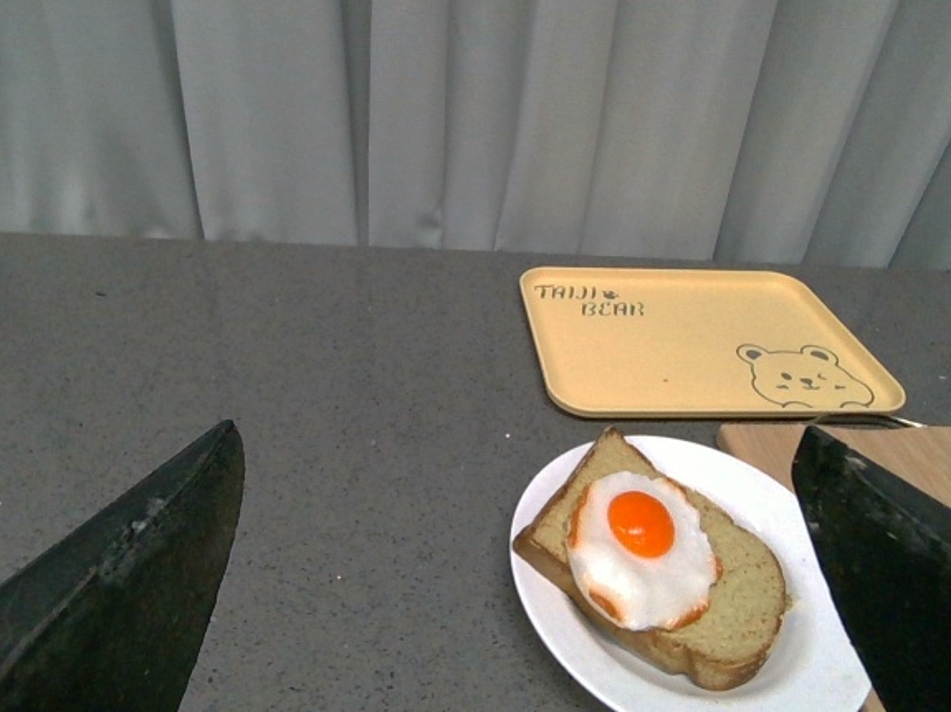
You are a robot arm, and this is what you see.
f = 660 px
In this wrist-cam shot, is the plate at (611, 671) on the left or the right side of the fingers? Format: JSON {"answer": "right"}
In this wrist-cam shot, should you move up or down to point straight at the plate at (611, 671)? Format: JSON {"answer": "down"}
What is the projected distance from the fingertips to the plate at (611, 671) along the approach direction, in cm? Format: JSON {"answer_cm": 12.1}
